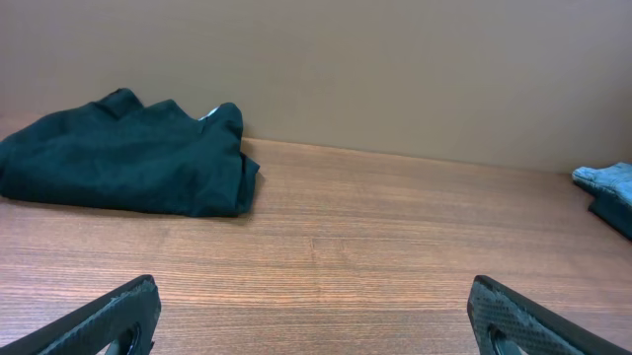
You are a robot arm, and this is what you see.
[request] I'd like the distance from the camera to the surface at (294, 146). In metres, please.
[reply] 0.611m.
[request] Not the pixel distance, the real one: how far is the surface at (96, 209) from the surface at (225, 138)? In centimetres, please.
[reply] 17.6cm.
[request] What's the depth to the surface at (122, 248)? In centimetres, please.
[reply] 32.3cm.
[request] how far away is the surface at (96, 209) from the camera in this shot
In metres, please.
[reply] 0.365m.
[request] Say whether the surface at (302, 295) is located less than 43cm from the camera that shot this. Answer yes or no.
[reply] Yes.
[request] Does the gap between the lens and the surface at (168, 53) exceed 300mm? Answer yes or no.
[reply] Yes.
